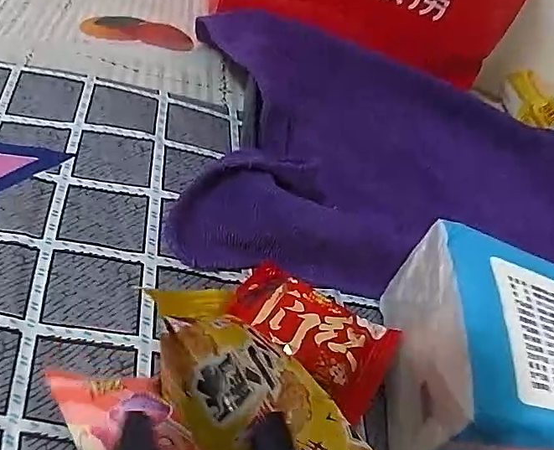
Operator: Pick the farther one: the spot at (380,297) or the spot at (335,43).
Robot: The spot at (335,43)
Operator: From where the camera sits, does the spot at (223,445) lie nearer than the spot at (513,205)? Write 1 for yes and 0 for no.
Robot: 1
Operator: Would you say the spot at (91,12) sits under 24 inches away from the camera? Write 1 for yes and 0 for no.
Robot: 1
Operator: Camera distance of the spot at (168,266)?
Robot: 8.1 inches
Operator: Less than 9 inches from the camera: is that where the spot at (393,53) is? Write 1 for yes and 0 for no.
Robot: 0
